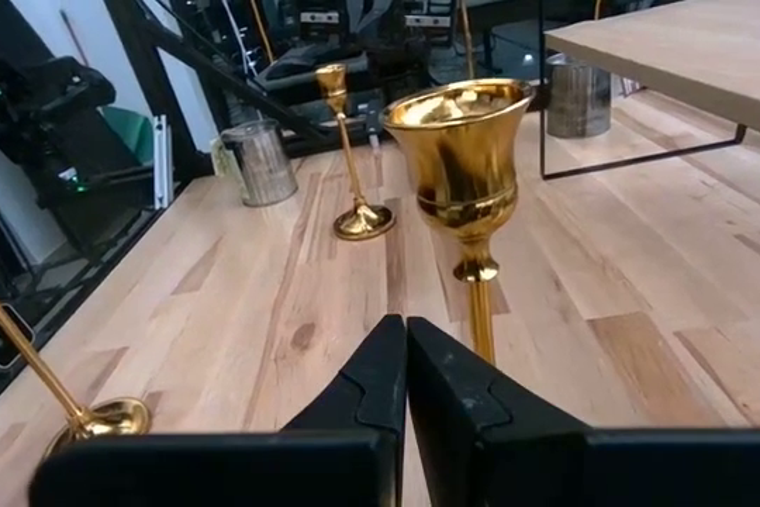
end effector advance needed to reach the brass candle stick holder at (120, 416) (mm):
150
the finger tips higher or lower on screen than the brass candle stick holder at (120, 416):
higher
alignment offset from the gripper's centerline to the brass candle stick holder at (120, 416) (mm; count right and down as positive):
[-177, 152]
